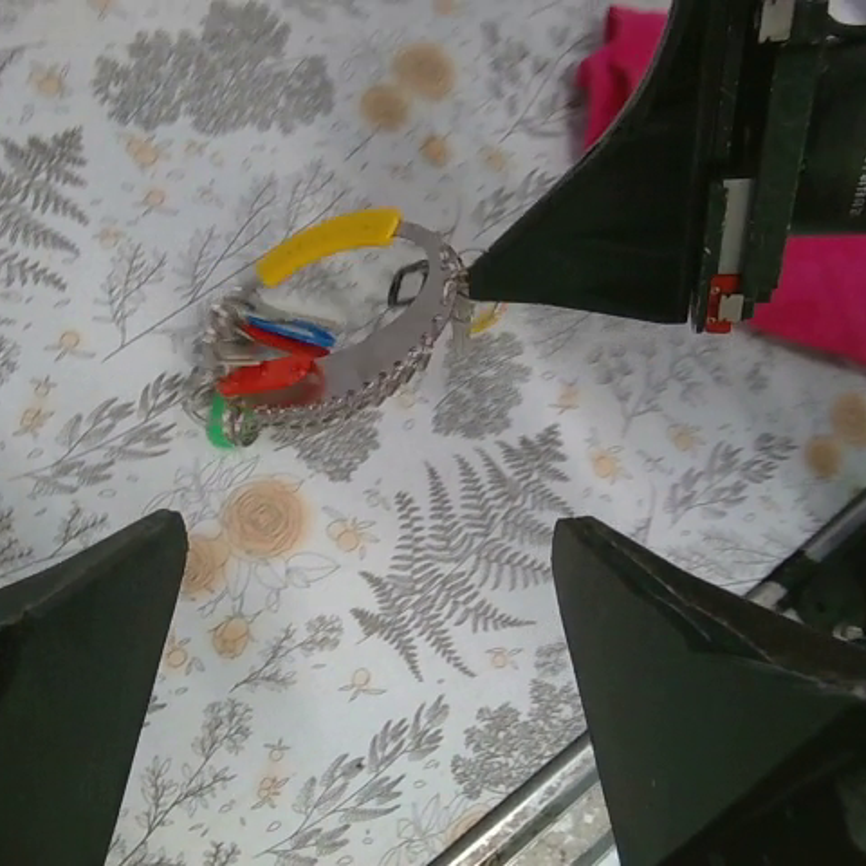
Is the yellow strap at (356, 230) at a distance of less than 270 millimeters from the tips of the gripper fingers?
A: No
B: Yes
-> B
